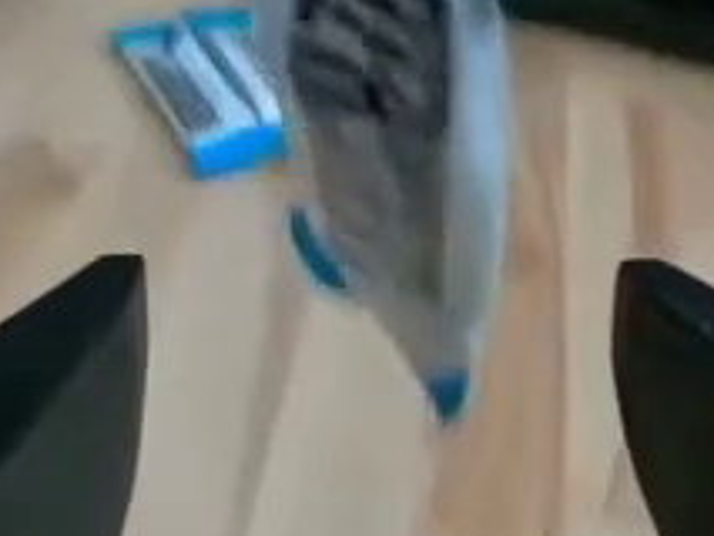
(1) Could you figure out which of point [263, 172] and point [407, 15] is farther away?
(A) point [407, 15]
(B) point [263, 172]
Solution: B
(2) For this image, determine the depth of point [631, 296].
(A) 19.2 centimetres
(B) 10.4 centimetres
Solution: B
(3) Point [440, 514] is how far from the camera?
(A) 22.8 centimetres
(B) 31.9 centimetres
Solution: B
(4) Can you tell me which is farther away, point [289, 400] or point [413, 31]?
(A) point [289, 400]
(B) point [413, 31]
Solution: A
